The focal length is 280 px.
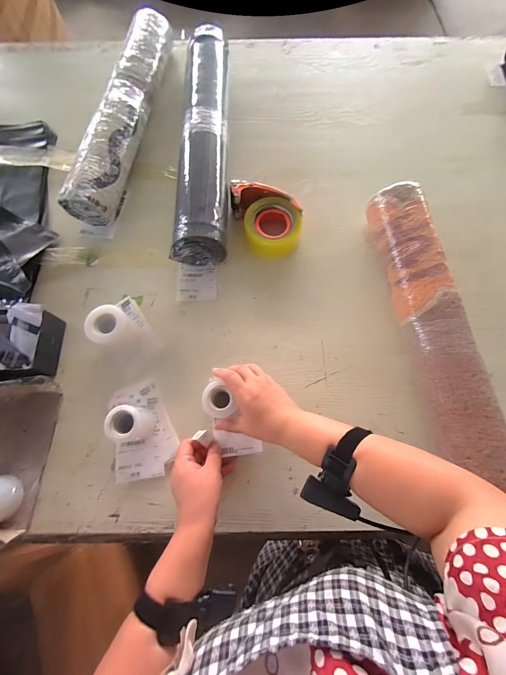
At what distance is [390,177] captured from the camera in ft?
2.106

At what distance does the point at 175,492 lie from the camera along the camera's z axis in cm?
39.0

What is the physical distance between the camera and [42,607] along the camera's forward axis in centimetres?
63.9

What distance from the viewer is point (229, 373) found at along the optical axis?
42.5cm

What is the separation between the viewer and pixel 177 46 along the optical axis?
76.2cm

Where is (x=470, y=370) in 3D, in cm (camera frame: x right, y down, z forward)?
(32.2, 4.9, 41.3)

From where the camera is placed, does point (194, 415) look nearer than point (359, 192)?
Yes

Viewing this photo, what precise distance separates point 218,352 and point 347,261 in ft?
1.026

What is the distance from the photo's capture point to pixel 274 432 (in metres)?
0.387

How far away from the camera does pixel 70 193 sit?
51.8cm

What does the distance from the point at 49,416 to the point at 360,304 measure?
22.89 inches

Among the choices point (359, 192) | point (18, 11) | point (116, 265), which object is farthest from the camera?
point (18, 11)

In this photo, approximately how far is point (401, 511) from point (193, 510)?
0.802 ft

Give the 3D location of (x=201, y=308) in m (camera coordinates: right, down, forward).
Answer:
(-0.098, -0.056, 0.543)

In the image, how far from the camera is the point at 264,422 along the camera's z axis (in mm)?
391

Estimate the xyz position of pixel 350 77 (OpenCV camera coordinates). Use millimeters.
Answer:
(256, -680, 733)

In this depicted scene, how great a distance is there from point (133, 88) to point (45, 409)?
69.8 centimetres

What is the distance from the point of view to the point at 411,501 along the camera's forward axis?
0.288 m

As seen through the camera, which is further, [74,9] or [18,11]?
[74,9]

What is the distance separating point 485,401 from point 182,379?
468 millimetres

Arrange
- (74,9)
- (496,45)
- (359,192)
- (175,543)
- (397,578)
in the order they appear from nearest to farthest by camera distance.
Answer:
(175,543) → (397,578) → (359,192) → (496,45) → (74,9)

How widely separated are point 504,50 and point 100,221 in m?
1.107

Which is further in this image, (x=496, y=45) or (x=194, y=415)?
(x=496, y=45)
